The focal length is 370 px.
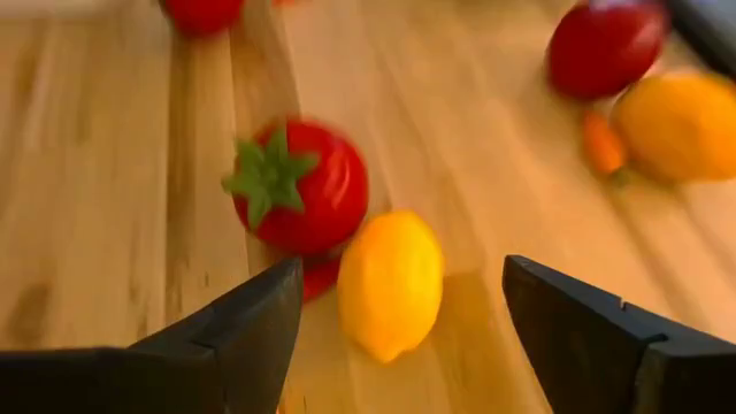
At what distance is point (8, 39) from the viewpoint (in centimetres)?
27.3

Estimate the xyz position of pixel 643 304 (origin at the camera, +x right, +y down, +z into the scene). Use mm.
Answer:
(150, 53, 206)

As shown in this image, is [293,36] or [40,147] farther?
[293,36]

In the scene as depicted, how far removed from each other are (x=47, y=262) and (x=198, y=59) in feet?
0.542

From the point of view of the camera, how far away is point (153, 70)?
0.267m

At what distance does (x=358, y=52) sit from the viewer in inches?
11.27

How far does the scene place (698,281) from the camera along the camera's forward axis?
21.3cm

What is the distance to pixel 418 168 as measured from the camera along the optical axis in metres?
0.240

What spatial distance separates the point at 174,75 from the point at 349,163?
0.178 meters

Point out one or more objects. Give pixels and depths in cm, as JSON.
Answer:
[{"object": "lemon", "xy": [391, 282], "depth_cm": 15.7}, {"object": "tomato", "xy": [298, 183], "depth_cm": 16.1}]

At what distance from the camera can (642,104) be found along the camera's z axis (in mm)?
226

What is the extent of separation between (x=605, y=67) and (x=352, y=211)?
197 millimetres

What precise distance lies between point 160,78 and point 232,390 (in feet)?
0.878

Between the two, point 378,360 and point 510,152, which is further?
point 510,152

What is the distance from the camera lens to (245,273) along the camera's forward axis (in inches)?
7.96

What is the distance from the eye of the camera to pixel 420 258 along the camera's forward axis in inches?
6.45

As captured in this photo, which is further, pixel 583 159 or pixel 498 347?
pixel 583 159

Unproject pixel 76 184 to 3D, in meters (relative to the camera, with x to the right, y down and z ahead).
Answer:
(-0.179, -0.014, 0.221)
